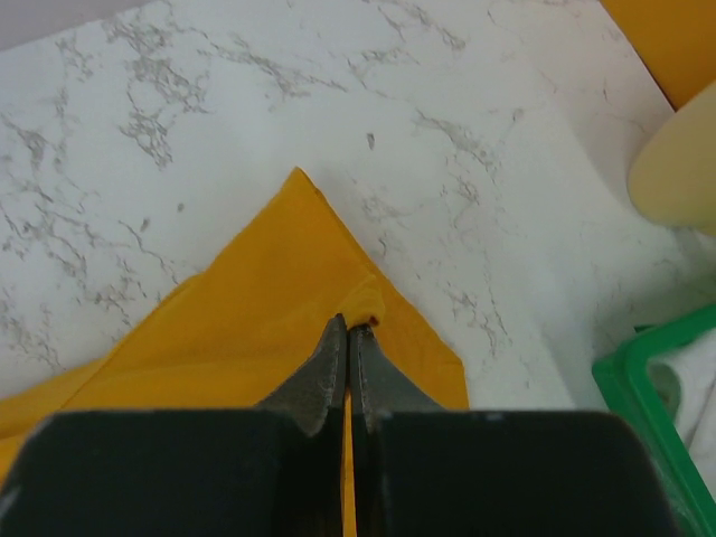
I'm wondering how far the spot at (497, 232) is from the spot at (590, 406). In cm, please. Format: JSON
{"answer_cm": 12.8}
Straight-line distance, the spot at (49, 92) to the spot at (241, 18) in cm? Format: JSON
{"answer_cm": 15.2}
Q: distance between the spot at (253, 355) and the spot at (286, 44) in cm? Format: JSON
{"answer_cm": 23.4}
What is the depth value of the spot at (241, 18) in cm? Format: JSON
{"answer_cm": 33.6}
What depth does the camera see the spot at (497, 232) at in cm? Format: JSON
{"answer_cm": 30.3}
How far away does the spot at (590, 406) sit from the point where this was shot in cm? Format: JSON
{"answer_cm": 27.9}
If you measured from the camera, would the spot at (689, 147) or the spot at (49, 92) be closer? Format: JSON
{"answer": "spot at (689, 147)"}
